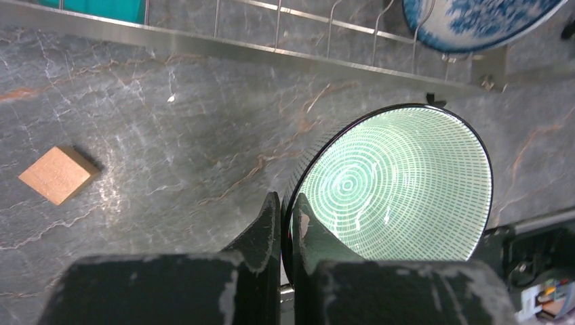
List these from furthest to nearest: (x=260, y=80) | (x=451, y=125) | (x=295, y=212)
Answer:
(x=260, y=80), (x=451, y=125), (x=295, y=212)

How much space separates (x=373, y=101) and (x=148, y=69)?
7.59 inches

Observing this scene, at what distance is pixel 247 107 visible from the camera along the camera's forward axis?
0.233 m

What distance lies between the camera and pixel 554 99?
0.389 metres

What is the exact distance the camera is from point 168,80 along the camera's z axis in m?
0.210

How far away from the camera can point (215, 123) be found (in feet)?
0.735

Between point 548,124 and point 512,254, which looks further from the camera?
point 548,124

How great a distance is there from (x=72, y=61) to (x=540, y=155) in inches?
20.15

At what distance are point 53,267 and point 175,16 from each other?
0.622 feet

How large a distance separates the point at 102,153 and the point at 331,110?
0.591 feet

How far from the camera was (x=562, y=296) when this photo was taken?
0.414 meters

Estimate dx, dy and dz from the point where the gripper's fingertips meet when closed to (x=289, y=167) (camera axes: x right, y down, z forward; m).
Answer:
(0.000, -0.015, 0.100)

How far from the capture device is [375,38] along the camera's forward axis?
0.903ft

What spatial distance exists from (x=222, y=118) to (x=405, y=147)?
13.5cm

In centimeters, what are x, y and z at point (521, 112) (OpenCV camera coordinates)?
(28.7, -6.4, 36.4)

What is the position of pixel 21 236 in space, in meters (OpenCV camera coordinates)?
(-0.170, 0.046, 0.183)

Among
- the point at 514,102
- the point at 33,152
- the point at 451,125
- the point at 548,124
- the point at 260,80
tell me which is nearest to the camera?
the point at 451,125

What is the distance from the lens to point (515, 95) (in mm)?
358

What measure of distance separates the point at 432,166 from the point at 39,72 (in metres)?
0.245

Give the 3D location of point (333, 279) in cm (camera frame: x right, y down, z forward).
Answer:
(0.5, 1.3, 3.2)

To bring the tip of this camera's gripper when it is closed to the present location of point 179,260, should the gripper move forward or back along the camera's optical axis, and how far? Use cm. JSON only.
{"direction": "back", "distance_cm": 11.5}

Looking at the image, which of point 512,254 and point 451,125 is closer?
point 451,125

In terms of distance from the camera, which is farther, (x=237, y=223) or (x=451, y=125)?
(x=237, y=223)

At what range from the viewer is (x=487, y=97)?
0.339 m

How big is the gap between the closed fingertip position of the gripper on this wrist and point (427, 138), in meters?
0.080

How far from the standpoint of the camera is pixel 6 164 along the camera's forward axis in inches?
7.00

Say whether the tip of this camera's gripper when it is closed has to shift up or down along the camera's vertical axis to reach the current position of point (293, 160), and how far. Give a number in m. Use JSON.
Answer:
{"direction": "up", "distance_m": 0.021}
